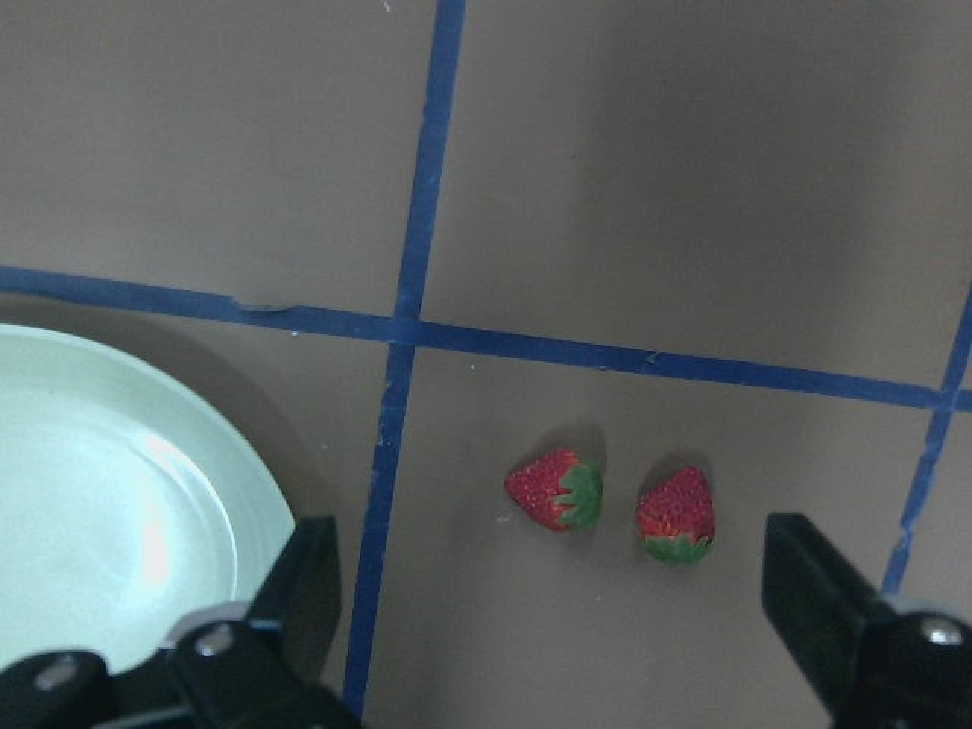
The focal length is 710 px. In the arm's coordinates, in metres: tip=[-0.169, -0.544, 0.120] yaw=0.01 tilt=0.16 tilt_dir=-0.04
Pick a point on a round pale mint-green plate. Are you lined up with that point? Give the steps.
Round pale mint-green plate: at (143, 515)
Spot straight below the gripper: (482, 393)
Gap right in the image ≈ -0.128 m
Gap up in the image ≈ -0.038 m
Image right, in the arm's axes = (cos(yaw), sin(yaw)) = (cos(0.01), sin(0.01)) = (1.000, 0.010)
Image up, in the arm's axes = (-sin(yaw), cos(yaw)) = (-0.010, 1.000)
Move = gap right × image right + gap up × image up = -0.128 × (1.000, 0.010) + (-0.038) × (-0.010, 1.000) = (-0.128, -0.039) m
Target = tip + move = (-0.169, -0.544) + (-0.128, -0.039) = (-0.297, -0.583) m
Length of the move = √((-0.128)² + (-0.039)²) = 0.134 m
Lined up (within 0.02 m)? 0.134 ≥ 0.02, so no
